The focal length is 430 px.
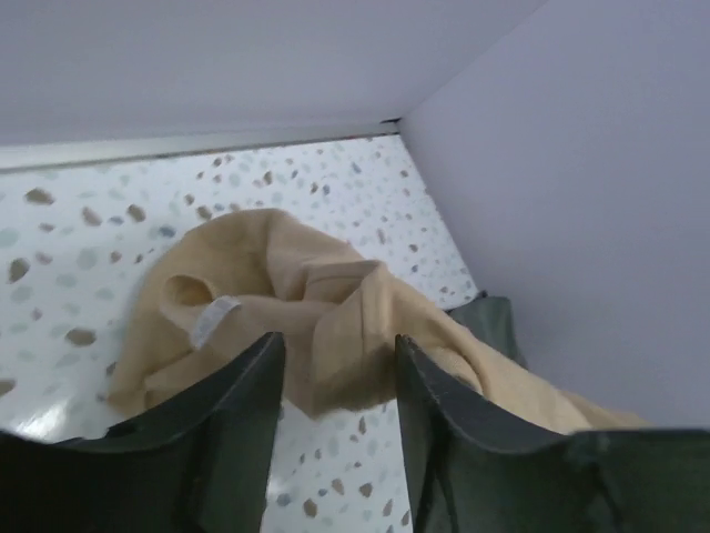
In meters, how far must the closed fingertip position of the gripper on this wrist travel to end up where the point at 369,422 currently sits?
0.41

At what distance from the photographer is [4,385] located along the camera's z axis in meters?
0.31

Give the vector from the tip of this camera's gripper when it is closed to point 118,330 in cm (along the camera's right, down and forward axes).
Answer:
(-20.4, 2.8, 22.4)

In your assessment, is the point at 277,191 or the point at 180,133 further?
the point at 277,191

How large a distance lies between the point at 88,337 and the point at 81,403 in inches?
2.11

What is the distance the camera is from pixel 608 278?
2.327ft

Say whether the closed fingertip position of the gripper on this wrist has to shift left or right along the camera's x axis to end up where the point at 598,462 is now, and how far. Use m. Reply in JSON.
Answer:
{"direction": "right", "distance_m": 0.027}

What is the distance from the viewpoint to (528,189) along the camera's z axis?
2.455ft

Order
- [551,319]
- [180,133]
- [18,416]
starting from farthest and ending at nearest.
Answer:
[551,319], [180,133], [18,416]

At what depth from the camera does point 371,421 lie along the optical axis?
0.53 meters

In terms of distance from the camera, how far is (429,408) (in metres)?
0.09

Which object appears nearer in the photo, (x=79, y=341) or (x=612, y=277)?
(x=79, y=341)

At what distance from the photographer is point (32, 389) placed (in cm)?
31.9

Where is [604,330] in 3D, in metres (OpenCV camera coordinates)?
(0.414, 0.103, 0.735)

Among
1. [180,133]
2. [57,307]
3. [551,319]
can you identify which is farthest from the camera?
[551,319]

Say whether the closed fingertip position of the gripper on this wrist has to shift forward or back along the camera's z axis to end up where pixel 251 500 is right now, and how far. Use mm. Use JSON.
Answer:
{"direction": "back", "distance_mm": 44}

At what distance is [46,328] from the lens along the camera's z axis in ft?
1.11

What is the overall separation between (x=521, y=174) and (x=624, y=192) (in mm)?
160

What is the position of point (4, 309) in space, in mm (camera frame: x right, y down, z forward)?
(-272, 30, 325)

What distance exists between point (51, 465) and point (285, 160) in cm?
57.3

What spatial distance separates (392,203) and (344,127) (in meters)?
0.15

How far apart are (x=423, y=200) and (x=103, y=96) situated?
1.746ft

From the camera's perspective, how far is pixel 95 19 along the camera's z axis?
0.971 ft

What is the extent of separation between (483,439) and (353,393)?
0.10m

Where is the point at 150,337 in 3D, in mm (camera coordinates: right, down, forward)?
(-178, 56, 361)

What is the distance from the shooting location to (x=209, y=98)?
0.46 metres

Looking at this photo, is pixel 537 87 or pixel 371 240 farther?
pixel 537 87
